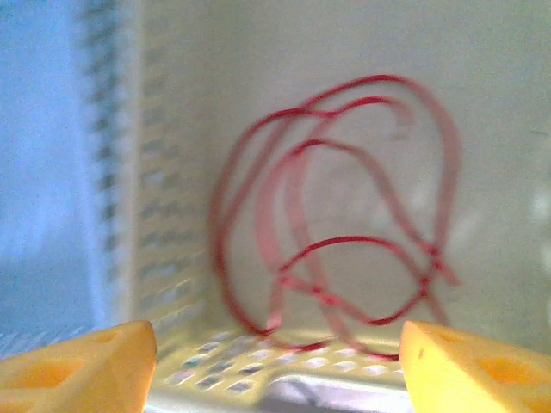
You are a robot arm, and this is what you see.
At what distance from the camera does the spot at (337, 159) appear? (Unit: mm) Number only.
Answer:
207
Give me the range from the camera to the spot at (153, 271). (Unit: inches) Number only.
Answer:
6.7
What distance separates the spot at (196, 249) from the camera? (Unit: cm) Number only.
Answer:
21.2
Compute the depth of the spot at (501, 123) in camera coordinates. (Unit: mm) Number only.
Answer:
186
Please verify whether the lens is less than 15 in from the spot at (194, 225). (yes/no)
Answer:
Yes.
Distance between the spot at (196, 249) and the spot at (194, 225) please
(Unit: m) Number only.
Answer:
0.015
